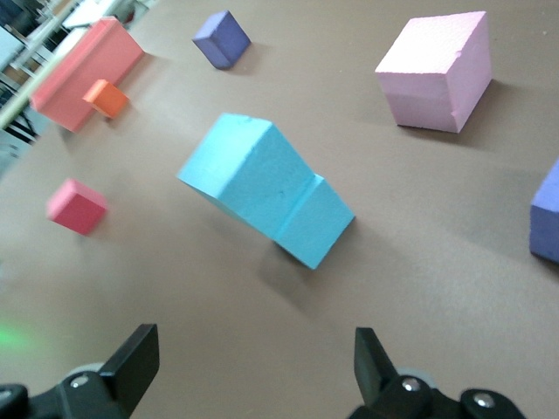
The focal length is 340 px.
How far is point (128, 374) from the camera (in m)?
0.12
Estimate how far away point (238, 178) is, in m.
0.22
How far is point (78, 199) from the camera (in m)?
0.53
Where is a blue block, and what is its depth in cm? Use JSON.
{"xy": [243, 168], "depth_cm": 21.6}
